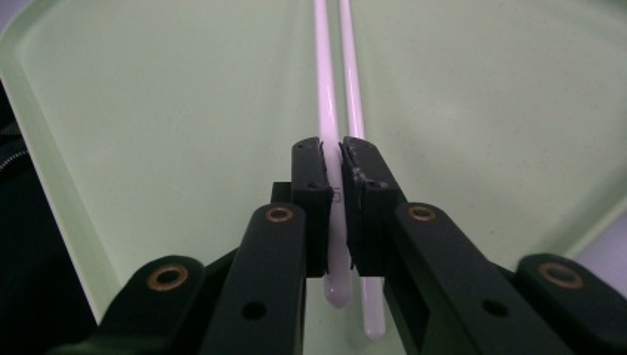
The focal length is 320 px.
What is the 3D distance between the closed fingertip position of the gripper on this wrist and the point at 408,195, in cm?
3.9

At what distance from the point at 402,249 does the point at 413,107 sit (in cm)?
9.4

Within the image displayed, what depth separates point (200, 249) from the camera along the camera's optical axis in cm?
15.7

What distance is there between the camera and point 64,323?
0.169 m

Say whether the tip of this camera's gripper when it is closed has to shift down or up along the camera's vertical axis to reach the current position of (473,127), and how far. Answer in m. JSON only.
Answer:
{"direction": "up", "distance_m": 0.027}

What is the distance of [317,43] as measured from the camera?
17.0 centimetres

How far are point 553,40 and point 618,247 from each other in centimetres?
8.8

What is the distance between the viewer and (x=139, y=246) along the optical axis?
16.9 cm

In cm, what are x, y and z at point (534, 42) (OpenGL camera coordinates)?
(9.7, 5.9, -14.0)

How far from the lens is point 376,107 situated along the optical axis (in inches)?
6.01

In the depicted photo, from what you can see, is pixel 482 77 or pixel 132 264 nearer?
pixel 482 77

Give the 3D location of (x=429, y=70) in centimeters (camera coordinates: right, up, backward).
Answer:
(5.5, 5.0, -15.0)

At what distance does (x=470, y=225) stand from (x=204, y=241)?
0.120 meters

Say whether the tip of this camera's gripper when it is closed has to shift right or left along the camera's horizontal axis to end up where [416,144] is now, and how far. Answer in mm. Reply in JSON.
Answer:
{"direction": "right", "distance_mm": 37}

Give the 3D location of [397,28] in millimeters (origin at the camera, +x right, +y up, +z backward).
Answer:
(43, 76, -163)

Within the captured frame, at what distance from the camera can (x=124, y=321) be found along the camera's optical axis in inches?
1.98

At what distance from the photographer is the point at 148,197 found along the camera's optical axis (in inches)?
6.99

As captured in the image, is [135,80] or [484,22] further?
[135,80]

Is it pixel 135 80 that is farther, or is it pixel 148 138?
pixel 135 80

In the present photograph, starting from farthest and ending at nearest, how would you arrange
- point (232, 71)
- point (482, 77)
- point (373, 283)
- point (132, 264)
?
point (232, 71)
point (132, 264)
point (482, 77)
point (373, 283)

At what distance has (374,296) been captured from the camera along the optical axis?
0.109 m

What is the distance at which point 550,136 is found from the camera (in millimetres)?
125

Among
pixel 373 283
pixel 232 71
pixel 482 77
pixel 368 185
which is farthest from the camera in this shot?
pixel 232 71

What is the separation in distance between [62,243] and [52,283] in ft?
0.073

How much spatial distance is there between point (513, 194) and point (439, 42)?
80 mm

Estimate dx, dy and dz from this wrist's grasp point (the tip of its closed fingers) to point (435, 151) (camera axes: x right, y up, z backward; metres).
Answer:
(0.044, 0.017, -0.025)

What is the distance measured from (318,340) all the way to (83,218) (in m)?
0.152
